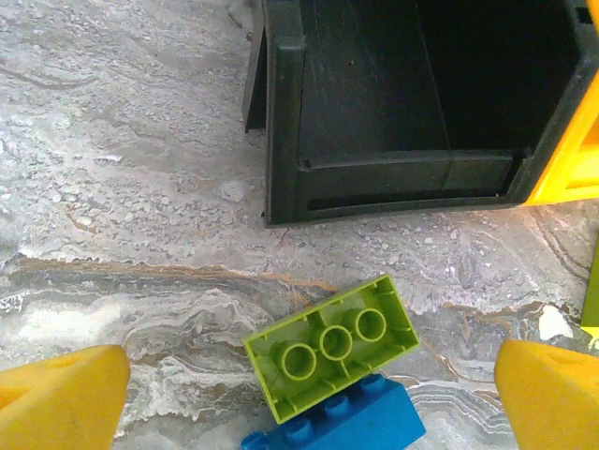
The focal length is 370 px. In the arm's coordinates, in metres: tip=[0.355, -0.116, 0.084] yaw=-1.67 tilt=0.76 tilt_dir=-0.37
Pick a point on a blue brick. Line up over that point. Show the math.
Blue brick: at (337, 427)
Spot straight below the gripper: (277, 353)
Error right in the picture ~ 0.019 m
Error up in the picture ~ -0.024 m
Picture right, in the arm's axes = (cos(yaw), sin(yaw)) = (cos(-1.67), sin(-1.67)) = (-0.099, -0.995)
Picture up, in the arm's axes = (-sin(yaw), cos(yaw)) = (0.995, -0.099)
Move = error right * picture right + error up * picture up = 0.019 * (-0.099, -0.995) + (-0.024) * (0.995, -0.099) = (-0.026, -0.017) m
Goal = tip + move = (0.355, -0.116) + (-0.026, -0.017) = (0.329, -0.133) m
Distance to move = sqrt((-0.026)**2 + (-0.017)**2) = 0.031 m
Lined up before moving (within 0.02 m)? 0.031 >= 0.02, so no
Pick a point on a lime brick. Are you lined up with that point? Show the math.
Lime brick: at (332, 348)
Spot straight below the gripper: (277, 353)
Error right in the picture ~ 0.023 m
Error up in the picture ~ 0.001 m
Picture right, in the arm's axes = (cos(yaw), sin(yaw)) = (cos(-1.67), sin(-1.67)) = (-0.099, -0.995)
Picture up, in the arm's axes = (-sin(yaw), cos(yaw)) = (0.995, -0.099)
Move = error right * picture right + error up * picture up = 0.023 * (-0.099, -0.995) + 0.001 * (0.995, -0.099) = (-0.001, -0.023) m
Goal = tip + move = (0.355, -0.116) + (-0.001, -0.023) = (0.354, -0.139) m
Distance to move = sqrt((-0.001)**2 + (-0.023)**2) = 0.023 m
Lined up (within 0.02 m)? 0.023 >= 0.02, so no
